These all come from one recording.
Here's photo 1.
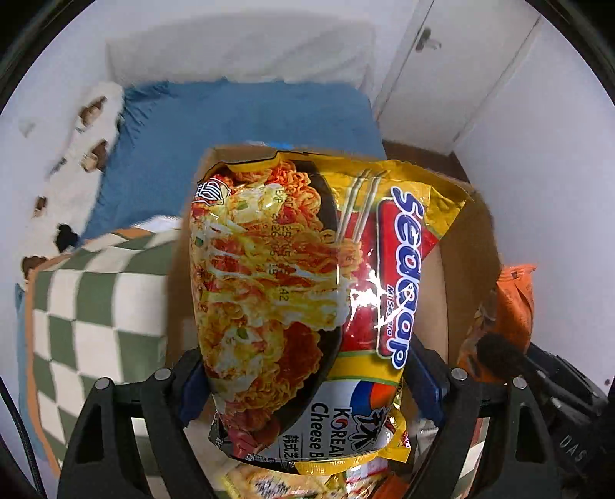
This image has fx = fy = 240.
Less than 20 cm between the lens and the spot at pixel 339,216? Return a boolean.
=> true
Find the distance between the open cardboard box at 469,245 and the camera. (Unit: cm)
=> It's about 24.0 cm away.
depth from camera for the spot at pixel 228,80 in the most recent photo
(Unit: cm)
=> It's roughly 97.8 cm from the lens.
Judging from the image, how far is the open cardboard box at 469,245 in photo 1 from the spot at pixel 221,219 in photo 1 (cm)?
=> That's roughly 27.6 cm.
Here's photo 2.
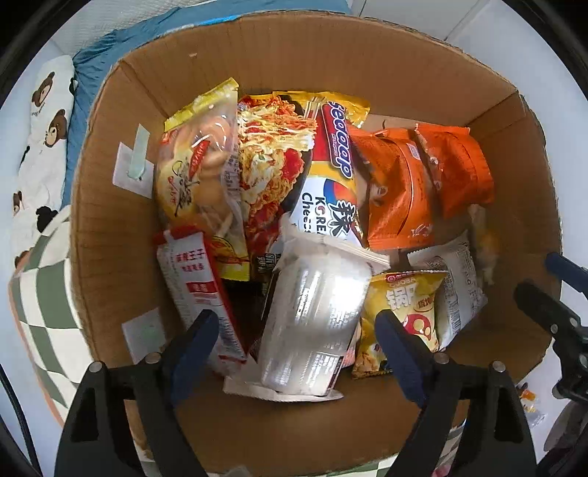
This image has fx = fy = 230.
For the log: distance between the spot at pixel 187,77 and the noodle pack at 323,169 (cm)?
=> That's roughly 11.5 cm.
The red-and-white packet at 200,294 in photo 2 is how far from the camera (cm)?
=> Depth: 12.5 cm.
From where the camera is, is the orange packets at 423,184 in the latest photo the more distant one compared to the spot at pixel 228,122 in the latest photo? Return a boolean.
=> true
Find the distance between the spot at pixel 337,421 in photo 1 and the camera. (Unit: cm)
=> The camera is 7.1 cm from the spot at pixel 337,421 in photo 1.
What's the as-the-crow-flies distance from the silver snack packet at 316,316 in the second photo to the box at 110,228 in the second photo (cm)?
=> It's about 13.0 cm.
